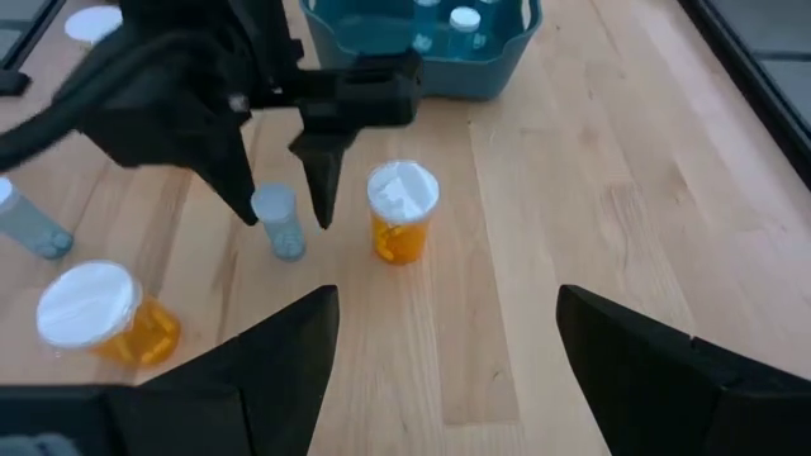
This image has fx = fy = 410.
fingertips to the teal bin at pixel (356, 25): 41.3 cm
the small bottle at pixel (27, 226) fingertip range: 29.5 cm
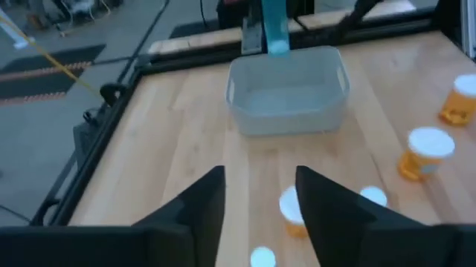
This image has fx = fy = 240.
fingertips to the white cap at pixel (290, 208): 17.6 cm
